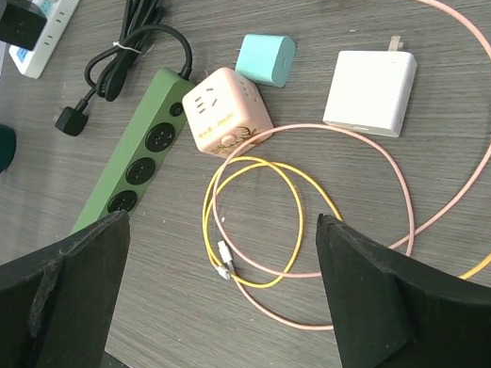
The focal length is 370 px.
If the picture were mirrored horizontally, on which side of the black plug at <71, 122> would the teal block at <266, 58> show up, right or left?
left
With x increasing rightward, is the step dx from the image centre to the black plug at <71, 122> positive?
no
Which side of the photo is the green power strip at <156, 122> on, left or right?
left
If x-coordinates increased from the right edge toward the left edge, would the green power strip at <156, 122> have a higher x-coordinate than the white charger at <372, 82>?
yes
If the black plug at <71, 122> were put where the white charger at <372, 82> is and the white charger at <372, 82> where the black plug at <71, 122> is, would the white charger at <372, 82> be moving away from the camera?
yes
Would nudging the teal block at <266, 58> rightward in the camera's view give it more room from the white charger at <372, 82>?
no
